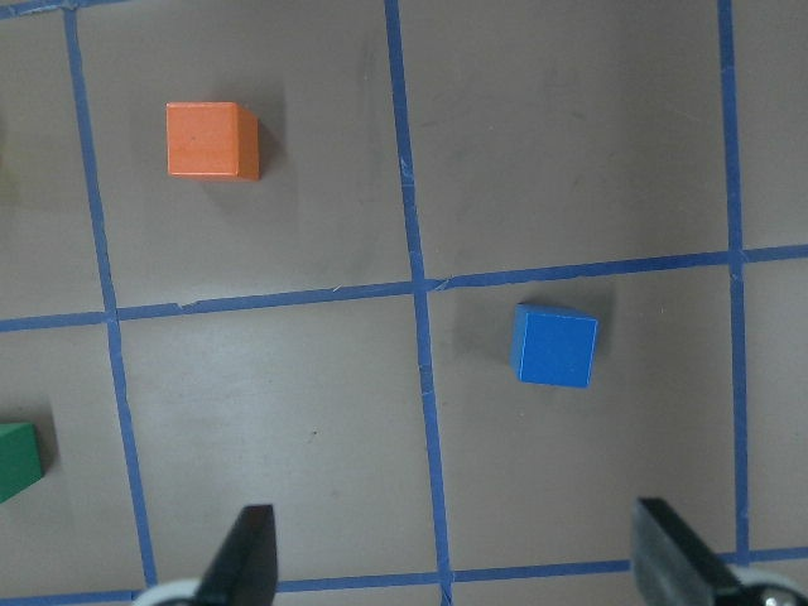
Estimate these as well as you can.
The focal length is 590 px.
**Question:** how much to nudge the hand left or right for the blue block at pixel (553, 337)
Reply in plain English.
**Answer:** Measured sideways from the fingers, the position of the blue block at pixel (553, 337) is 3.4 in to the right.

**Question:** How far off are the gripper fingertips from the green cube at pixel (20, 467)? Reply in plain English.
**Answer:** Distance from the fingertips to the green cube at pixel (20, 467): 17.4 in.

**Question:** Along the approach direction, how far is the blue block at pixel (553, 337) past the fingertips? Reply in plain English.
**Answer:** Along the tool axis, the blue block at pixel (553, 337) sits beyond the tool tip by 9.4 in.

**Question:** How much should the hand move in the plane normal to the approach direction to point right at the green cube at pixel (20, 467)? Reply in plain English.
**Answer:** To line the gripper up with the green cube at pixel (20, 467) in its own frame, it should move 12.5 in to the left and 4.1 in down.

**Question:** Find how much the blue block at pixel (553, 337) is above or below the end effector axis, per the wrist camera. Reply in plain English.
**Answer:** Measured in the wrist cam image, the blue block at pixel (553, 337)'s vertical distance from the end effector's aim line is 0.3 in up.

